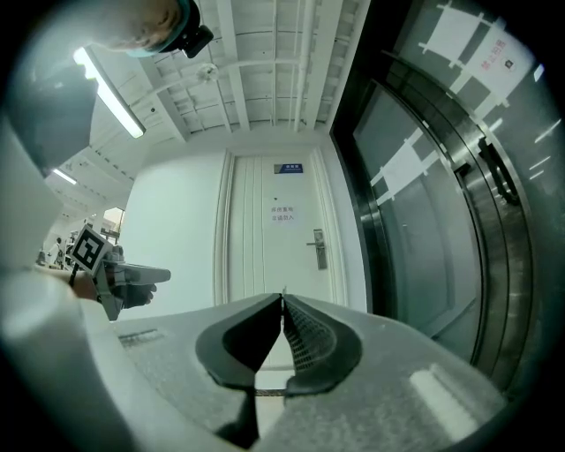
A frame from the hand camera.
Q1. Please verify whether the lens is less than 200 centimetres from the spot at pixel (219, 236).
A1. Yes

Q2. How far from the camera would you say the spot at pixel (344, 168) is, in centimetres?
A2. 121.3

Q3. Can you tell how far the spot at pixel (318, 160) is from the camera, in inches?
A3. 49.9

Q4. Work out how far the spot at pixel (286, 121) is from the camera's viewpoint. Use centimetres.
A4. 147.9

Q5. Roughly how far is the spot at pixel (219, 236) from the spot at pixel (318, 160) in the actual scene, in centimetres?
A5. 118.7

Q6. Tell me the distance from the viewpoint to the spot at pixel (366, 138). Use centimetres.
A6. 95.9

